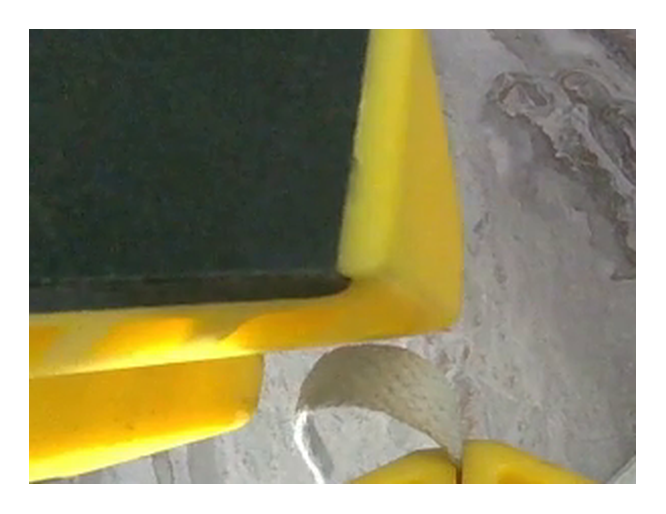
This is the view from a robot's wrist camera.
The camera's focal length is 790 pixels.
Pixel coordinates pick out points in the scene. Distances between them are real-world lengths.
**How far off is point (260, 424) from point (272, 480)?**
about 21 mm

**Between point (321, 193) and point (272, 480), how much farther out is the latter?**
about 234 mm

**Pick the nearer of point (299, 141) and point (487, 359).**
point (299, 141)

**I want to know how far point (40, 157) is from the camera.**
about 51 mm

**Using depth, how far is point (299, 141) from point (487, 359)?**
about 243 mm

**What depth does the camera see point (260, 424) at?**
about 303 mm

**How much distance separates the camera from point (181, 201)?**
about 55 mm

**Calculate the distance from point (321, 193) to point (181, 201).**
about 11 mm

